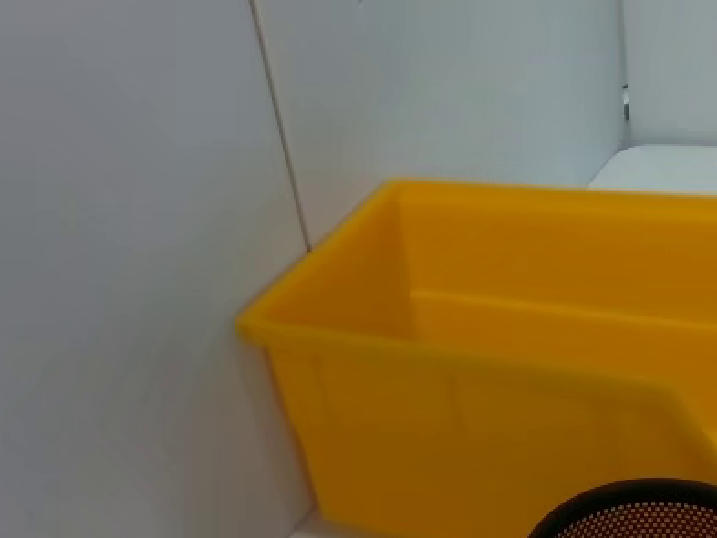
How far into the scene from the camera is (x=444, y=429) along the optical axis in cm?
43.6

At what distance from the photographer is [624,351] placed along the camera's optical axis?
0.52 meters

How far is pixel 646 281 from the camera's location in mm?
501

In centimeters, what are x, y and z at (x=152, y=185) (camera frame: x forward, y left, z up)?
(41.9, 7.7, 3.1)

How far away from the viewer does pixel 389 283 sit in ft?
1.80

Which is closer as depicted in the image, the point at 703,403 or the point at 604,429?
the point at 604,429

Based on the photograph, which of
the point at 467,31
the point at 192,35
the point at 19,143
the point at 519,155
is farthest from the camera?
the point at 519,155

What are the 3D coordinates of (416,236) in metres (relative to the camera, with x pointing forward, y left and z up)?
(0.553, -0.029, 0.016)

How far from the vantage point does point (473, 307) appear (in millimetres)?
556

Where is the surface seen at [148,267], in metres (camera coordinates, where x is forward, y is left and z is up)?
(0.421, 0.079, 0.001)

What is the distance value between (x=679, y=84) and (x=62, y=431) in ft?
1.87

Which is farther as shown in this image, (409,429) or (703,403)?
(703,403)

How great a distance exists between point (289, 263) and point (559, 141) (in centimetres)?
31.0

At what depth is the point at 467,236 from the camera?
0.54 meters

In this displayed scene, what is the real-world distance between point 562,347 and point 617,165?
313 millimetres

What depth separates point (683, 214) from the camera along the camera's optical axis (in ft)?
1.57

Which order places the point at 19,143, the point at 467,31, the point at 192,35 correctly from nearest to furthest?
the point at 19,143
the point at 192,35
the point at 467,31

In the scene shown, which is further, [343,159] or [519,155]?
[519,155]

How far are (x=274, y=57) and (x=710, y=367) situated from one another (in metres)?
0.24

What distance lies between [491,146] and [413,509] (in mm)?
260

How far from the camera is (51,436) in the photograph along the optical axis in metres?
0.39

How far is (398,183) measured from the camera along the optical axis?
21.71 inches
